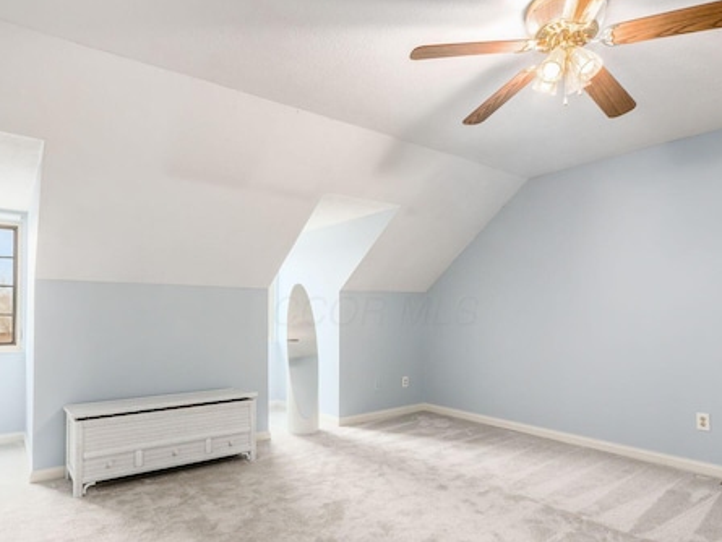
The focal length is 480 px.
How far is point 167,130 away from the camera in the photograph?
288 centimetres

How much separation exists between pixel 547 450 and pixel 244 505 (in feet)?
8.18

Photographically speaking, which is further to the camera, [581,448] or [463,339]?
[463,339]

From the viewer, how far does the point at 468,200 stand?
4.50 meters

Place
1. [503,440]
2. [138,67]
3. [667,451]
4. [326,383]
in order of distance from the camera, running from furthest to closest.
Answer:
[326,383] → [503,440] → [667,451] → [138,67]

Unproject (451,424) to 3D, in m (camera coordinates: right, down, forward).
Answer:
(0.93, 1.58, 4.74)

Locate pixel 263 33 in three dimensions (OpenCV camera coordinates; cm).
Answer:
(-44, -107, 228)

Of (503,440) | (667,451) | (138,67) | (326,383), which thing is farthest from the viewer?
(326,383)

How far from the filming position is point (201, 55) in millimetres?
2467

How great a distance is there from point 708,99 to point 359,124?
2.12 meters

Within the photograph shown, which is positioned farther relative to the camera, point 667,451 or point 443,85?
point 667,451

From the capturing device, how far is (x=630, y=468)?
337 cm

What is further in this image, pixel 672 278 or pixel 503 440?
pixel 503 440

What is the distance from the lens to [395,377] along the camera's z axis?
5190 mm

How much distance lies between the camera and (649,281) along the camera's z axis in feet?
11.9

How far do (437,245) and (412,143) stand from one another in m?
1.49

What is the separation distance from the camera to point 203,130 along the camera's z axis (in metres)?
2.96

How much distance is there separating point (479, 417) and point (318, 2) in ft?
13.2

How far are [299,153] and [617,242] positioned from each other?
2.62 meters

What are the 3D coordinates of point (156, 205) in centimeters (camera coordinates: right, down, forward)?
(-136, -42, 328)

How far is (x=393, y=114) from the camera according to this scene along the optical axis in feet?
10.2

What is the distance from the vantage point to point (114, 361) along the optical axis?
3588mm

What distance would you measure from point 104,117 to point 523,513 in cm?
322
